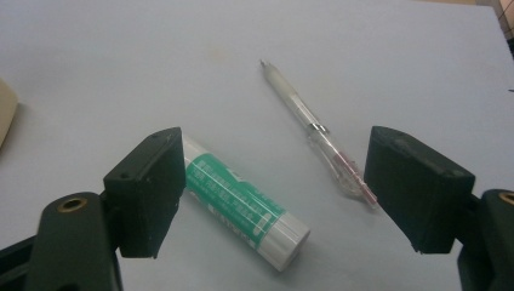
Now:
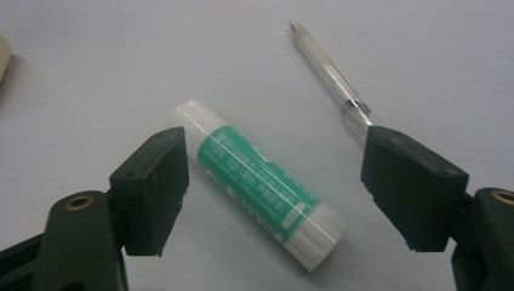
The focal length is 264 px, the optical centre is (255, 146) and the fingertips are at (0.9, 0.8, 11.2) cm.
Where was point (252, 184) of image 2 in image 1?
[228, 200]
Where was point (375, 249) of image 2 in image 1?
[337, 249]
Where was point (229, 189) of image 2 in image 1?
[210, 207]
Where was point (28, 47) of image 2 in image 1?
[33, 95]
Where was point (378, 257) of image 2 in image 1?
[340, 256]
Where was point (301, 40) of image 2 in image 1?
[270, 74]
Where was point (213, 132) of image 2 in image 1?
[195, 160]
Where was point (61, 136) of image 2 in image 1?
[62, 172]
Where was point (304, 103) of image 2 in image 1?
[275, 129]
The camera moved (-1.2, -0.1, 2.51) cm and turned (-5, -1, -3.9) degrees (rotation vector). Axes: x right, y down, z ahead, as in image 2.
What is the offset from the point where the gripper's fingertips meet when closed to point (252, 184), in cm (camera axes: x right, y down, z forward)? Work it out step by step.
Match in image 1: (228, 200)
Lens distortion: small
Without the rotation = (228, 200) rotated by (5, 1, 3.9) degrees = (230, 175)
Parallax in x = 230 - 252 = -22 px
Pixels from centre = 230 - 255 = -25 px
Depth = (focal length · move right - pixels from centre · move ahead) / parallax = (264 · (-1.2) - (-25) · 2.51) / (-22) = (-316.8 - (-62.75)) / (-22) = -254.05 / (-22) = 11.5 cm
Right of the camera = (x - centre x) · depth / focal length = (252 - 255) · 11.5 / 264 = -0.1 cm
Down from the camera = (y - centre y) · depth / focal length = (184 - 146) · 11.5 / 264 = 1.7 cm
From the fingertips = (right, down, depth) - fingertips = (-0.1, 1.7, 11.5) - (0.9, 0.8, 11.2) = (-1.0, 0.9, 0.3) cm
Between the fingers? yes
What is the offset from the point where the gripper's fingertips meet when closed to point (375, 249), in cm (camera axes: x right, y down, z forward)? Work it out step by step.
Match in image 1: (337, 249)
Lens distortion: small
Without the rotation = (337, 249) rotated by (5, 1, 3.9) degrees = (333, 229)
Parallax in x = 333 - 375 = -42 px
Pixels from centre = 333 - 255 = 78 px
Depth = (focal length · move right - pixels from centre · move ahead) / parallax = (264 · (-1.2) - 78 · 2.51) / (-42) = (-316.8 - 195.78) / (-42) = -512.58 / (-42) = 12.2 cm
Right of the camera = (x - centre x) · depth / focal length = (375 - 255) · 12.2 / 264 = 5.5 cm
Down from the camera = (y - centre y) · depth / focal length = (249 - 146) · 12.2 / 264 = 4.8 cm
From the fingertips = (right, down, depth) - fingertips = (5.5, 4.8, 12.2) - (0.9, 0.8, 11.2) = (4.6, 4.0, 1.0) cm
Between the fingers? no
